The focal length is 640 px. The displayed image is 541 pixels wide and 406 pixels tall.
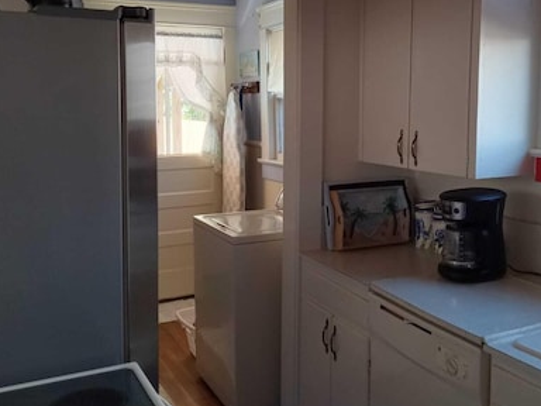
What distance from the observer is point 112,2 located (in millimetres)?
4551

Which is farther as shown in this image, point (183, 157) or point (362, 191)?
point (183, 157)

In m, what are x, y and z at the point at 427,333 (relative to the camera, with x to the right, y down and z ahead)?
(0.45, 0.37, 1.85)

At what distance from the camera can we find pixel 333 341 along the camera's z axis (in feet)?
8.05

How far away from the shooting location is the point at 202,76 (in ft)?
16.0

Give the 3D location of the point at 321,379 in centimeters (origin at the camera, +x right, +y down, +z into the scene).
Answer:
(21, 69, 257)

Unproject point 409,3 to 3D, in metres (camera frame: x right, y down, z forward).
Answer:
(0.51, -0.74, 2.31)

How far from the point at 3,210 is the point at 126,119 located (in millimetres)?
315

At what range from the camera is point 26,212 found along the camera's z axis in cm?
142

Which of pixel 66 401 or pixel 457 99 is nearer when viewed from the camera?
pixel 66 401

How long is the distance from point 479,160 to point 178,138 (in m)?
3.21

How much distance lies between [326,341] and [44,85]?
60.1 inches

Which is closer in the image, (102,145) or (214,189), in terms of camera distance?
(102,145)

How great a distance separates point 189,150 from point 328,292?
275 centimetres

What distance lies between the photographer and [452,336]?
1742 mm

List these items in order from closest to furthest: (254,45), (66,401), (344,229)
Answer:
(66,401) → (344,229) → (254,45)

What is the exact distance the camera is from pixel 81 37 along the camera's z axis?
1.41 m

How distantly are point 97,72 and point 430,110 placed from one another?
1.24 metres

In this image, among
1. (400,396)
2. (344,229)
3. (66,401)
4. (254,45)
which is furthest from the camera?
(254,45)

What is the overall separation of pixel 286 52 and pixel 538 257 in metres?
1.27

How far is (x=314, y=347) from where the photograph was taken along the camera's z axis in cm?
262

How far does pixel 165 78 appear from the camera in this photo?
4.81 metres

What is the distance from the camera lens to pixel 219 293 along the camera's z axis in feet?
10.1
